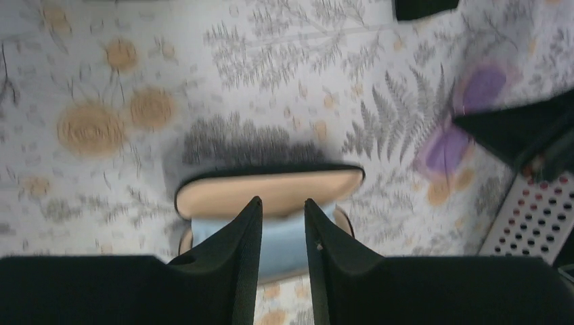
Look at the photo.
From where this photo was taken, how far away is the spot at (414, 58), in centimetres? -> 29 centimetres.
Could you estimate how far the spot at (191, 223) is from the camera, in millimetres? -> 239 millimetres.
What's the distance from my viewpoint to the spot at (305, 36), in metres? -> 0.24 metres.
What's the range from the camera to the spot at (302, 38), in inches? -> 9 inches.
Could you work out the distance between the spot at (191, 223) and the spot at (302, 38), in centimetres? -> 18 centimetres.
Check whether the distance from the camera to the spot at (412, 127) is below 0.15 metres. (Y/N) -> N.
